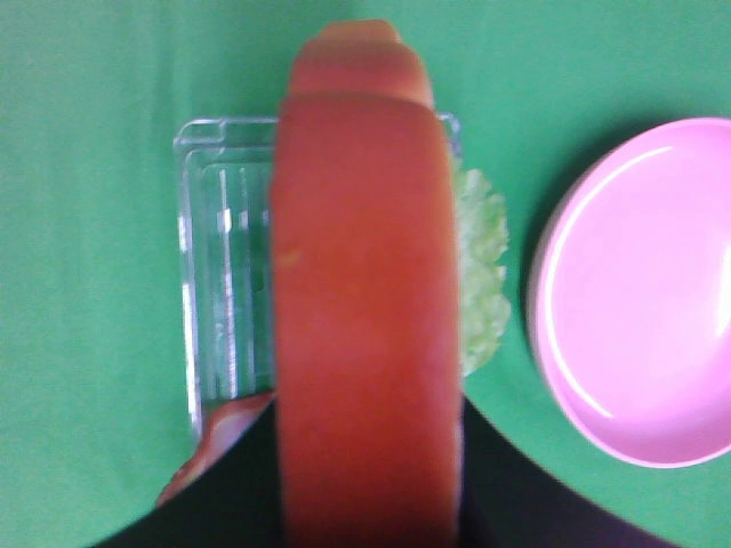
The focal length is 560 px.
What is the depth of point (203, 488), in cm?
7.2
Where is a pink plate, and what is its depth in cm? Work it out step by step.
Pixel: (631, 313)
Edges: (629, 140), (629, 461)
Apparent size = 461 - 140 = 321 px
Actual size ≈ 19.0 cm
Depth = focal length × actual size / apparent size = 560 × 19.0 / 321 = 33.1 cm
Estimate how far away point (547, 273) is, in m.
0.32
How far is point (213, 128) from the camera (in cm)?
29.5
